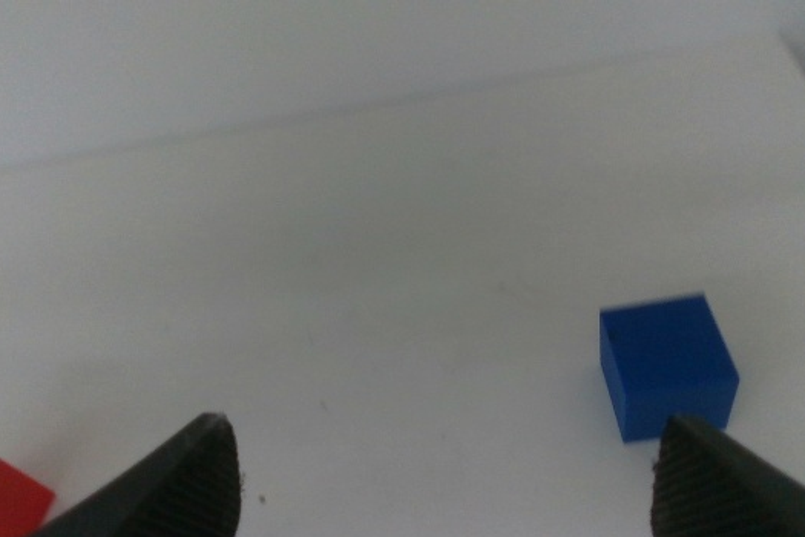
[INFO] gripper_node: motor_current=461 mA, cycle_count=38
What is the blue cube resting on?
The blue cube is resting on a pale, whitish surface.

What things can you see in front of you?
I can see a blue cube, part of a red object, a pale surface and my two dark gripper fingers.

Is the gripper going to be short of the blue cube at [666, 365] even after moving 0.3 m in the direction it points? True or false?
false

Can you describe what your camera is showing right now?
A blue cube sits on a pale, slightly marked surface near the dark tips of my gripper, with part of a red object at the lower left edge.

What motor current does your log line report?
The log line reports a motor current of 461 mA.

teleop check: sideways distance from claw to the blue cube at [666, 365]?
0.109 m right

